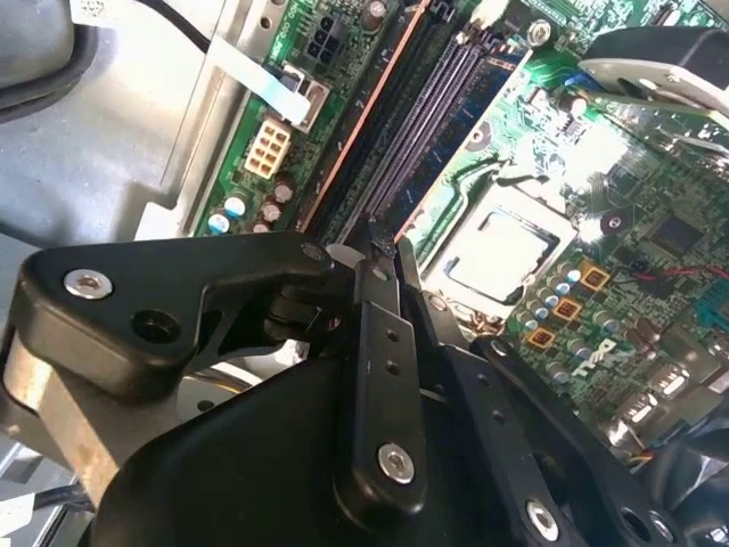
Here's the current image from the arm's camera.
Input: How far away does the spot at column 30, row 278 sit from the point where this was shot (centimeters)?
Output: 7 cm
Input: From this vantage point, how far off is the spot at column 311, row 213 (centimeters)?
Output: 16 cm
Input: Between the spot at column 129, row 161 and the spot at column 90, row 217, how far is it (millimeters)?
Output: 33 mm
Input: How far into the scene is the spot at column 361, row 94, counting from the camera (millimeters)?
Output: 150 mm
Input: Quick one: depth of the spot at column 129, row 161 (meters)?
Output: 0.19 m
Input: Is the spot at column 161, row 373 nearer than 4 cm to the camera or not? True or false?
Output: False
